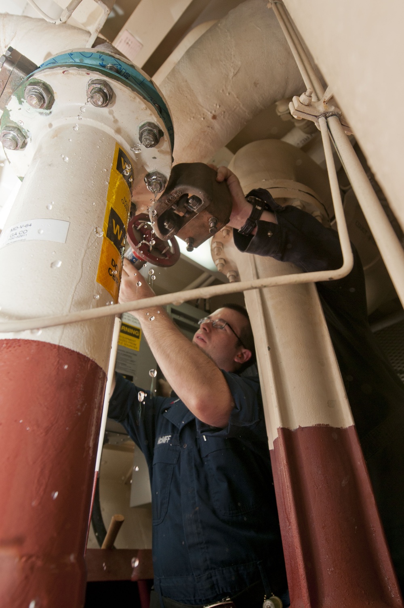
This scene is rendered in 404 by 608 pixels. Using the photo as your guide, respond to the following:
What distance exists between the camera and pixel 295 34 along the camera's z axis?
81 cm

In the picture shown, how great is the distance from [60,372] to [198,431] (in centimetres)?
83

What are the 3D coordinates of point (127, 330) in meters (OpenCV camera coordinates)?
(-0.36, 0.13, 1.75)

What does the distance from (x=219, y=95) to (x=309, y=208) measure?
1.52 feet

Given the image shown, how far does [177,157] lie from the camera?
119cm

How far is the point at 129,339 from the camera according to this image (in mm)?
1744

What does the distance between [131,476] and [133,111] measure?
5.27ft

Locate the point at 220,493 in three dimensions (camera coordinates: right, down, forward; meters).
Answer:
(0.05, 0.56, 1.06)

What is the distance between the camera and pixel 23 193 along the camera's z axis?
0.55m

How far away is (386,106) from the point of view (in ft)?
0.97

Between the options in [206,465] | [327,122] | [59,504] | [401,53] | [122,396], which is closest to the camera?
[401,53]

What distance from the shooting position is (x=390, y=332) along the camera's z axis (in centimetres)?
178

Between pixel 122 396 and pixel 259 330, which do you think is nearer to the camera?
pixel 259 330

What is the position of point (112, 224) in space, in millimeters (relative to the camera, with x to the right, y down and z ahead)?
(-140, -124, 559)

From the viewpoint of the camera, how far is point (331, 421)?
79cm

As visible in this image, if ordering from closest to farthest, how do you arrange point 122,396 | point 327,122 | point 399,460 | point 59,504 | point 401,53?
point 401,53 < point 59,504 < point 327,122 < point 399,460 < point 122,396

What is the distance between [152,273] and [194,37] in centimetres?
86

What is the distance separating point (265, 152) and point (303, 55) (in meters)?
0.64

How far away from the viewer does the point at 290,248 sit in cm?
100

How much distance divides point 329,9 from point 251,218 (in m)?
0.67

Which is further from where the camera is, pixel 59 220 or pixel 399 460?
pixel 399 460

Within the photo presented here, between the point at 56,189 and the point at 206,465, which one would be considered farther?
the point at 206,465

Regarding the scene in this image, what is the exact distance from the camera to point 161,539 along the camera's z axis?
110 cm
